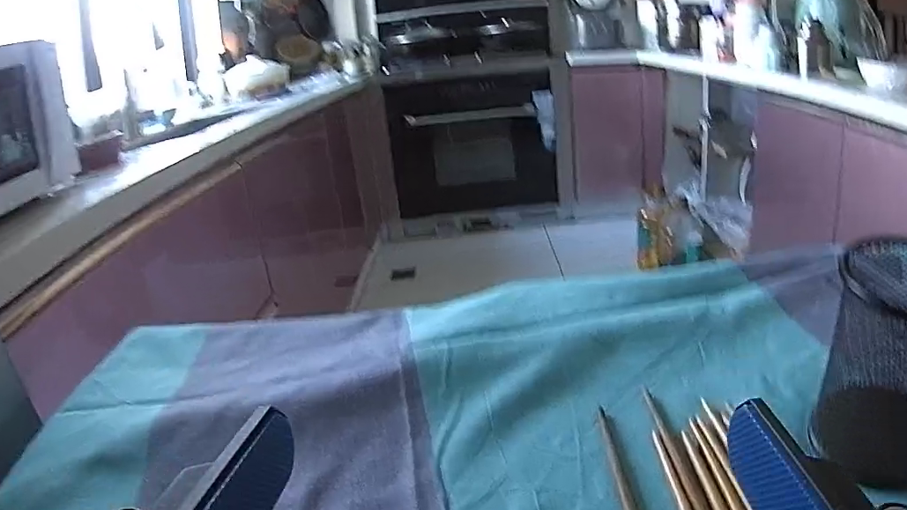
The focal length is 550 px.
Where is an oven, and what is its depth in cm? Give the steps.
Location: (478, 144)
Edges: (392, 152), (554, 134)
Span in pixels = √((554 - 392)² + (152 - 134)²) = 163 px
True span ≈ 73.4 cm
Depth = focal length · true span / span in pixels = 550 · 73.4 / 163 = 247.7 cm
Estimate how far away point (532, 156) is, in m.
2.456
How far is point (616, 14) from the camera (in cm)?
248.6
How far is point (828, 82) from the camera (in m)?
1.029
